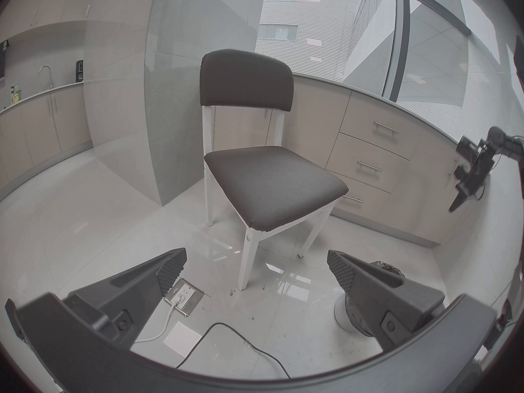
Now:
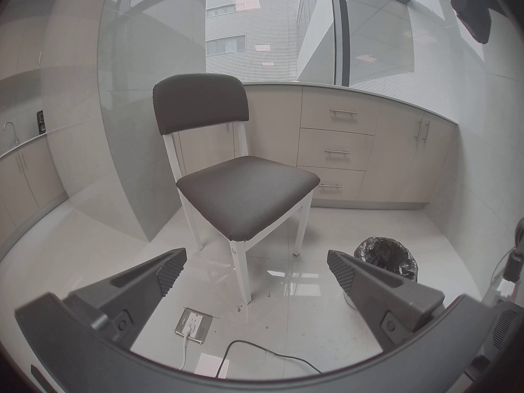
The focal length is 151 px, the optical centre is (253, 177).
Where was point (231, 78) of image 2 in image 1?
[283, 65]
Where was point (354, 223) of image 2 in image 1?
[363, 242]
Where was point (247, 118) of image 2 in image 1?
[288, 109]
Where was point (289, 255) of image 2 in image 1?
[293, 255]
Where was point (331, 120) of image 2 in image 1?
[371, 132]
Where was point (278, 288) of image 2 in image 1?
[273, 283]
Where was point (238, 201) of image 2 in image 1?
[265, 190]
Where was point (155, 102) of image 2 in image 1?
[202, 71]
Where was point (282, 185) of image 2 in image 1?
[311, 185]
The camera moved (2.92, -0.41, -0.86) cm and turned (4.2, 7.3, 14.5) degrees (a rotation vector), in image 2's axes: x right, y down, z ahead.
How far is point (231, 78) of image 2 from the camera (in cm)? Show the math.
Same point in image 1: (283, 65)
Lens distortion: too large to triangulate
Depth ≈ 56.1 cm
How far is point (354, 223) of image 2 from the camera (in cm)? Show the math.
Same point in image 1: (363, 242)
Lens distortion: too large to triangulate
Depth ≈ 87.3 cm
